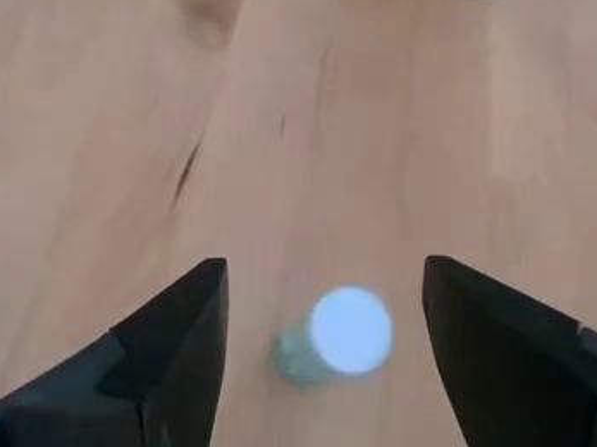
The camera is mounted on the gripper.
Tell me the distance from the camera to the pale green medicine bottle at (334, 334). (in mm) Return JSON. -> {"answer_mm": 173}
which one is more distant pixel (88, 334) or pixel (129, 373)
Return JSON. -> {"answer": "pixel (88, 334)"}
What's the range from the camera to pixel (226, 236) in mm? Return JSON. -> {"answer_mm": 242}
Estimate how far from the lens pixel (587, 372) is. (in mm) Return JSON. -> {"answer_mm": 66}
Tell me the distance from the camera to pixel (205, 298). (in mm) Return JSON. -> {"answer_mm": 84}
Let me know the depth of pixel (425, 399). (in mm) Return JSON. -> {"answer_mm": 238}
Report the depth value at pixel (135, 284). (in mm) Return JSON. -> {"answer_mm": 225}
